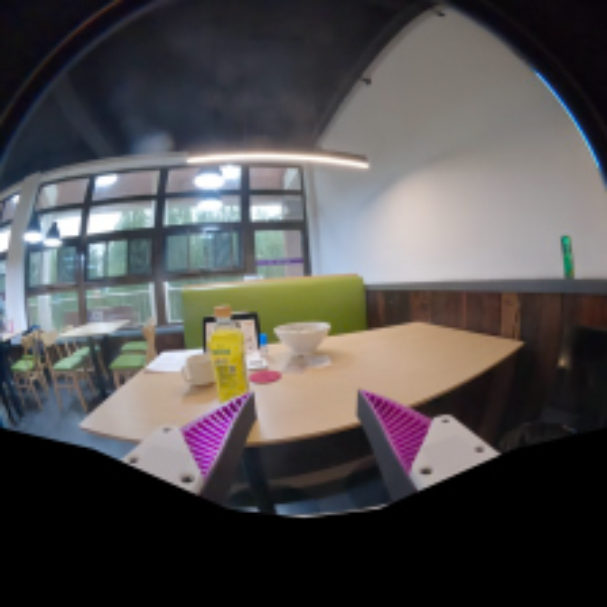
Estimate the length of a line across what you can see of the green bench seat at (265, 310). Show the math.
Physical span ≈ 128.4 cm
Endpoints: (185, 318), (364, 302)
Span in the image = √((364 - 185)² + (318 - 302)²) = 180 px
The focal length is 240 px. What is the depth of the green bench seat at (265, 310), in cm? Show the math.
Distance = focal length × physical span / span in the image = 240 × 128.4 / 180 = 171.2 cm
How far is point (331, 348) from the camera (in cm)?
89.3
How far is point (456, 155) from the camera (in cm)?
97.5
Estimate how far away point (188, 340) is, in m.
1.444
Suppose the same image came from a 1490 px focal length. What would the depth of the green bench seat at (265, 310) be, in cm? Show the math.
Distance = focal length × physical span / span in the image = 1490 × 128.4 / 180 = 1062.9 cm
